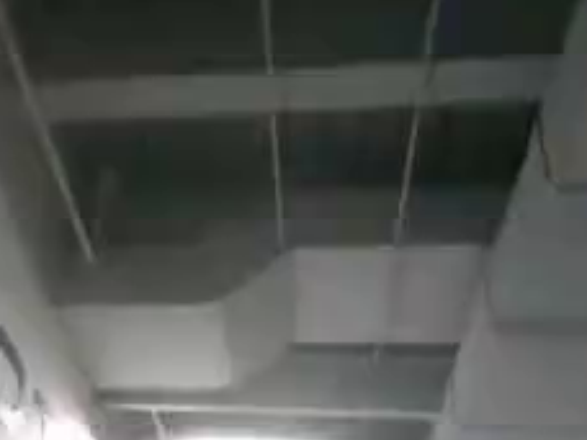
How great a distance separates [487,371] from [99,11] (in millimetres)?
2808

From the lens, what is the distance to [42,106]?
165.90 inches

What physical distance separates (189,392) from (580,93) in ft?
11.204

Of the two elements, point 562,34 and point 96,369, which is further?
point 96,369

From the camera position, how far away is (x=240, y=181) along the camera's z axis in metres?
5.247

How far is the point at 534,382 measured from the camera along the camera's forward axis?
4.948 metres

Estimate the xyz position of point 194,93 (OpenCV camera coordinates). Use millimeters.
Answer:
(-480, -587, 4118)

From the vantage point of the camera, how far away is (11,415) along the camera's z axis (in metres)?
4.119

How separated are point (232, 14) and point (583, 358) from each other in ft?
8.098

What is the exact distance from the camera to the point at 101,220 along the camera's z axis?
17.469ft

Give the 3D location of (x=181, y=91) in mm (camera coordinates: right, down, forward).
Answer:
(-540, -600, 4109)

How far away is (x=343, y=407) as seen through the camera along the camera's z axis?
5946 mm

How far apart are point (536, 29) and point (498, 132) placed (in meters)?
0.837

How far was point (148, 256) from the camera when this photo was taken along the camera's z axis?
16.901 feet

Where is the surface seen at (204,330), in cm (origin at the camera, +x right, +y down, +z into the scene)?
(-53.7, 66.1, 511.9)

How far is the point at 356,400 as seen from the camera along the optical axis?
19.545ft

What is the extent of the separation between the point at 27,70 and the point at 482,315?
2.589 metres

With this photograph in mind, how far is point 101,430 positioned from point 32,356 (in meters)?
1.699

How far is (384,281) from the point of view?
5.200 metres
